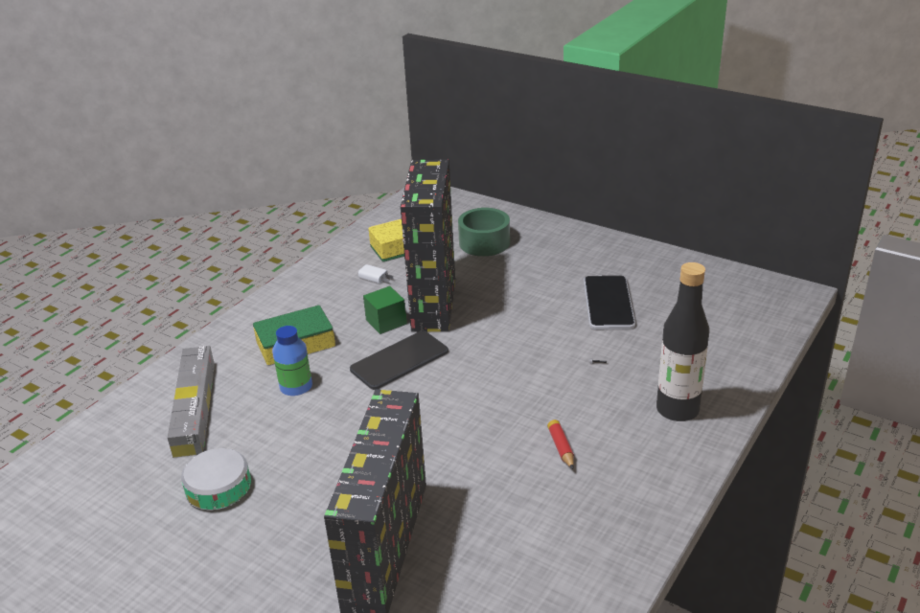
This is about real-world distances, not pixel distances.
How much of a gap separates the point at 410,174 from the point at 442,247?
13.5 centimetres

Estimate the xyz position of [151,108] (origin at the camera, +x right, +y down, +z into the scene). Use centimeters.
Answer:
(-114.0, -73.2, 359.8)

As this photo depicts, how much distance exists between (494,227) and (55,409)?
68.36 inches

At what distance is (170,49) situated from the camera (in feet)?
11.452

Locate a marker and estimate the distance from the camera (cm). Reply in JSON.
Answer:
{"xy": [561, 442], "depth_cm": 129.5}

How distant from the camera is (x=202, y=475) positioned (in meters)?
1.246

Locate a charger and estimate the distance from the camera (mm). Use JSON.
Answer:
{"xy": [374, 274], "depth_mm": 1665}

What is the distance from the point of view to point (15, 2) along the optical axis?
10.872 ft

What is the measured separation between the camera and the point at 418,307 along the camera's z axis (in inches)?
59.83

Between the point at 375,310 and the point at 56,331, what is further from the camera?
the point at 56,331

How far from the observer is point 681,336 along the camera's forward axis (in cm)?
126.9

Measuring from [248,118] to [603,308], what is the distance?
2.463 metres

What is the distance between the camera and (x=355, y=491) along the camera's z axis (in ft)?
3.415

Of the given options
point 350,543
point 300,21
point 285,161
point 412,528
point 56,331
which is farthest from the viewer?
point 285,161

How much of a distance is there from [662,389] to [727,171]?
18.11 inches

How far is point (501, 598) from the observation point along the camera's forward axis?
43.68 inches

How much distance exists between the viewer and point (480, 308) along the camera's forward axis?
1.593 metres

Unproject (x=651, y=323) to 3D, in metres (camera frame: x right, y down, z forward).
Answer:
(0.303, 0.027, 1.540)

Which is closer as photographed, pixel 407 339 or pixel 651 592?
pixel 651 592
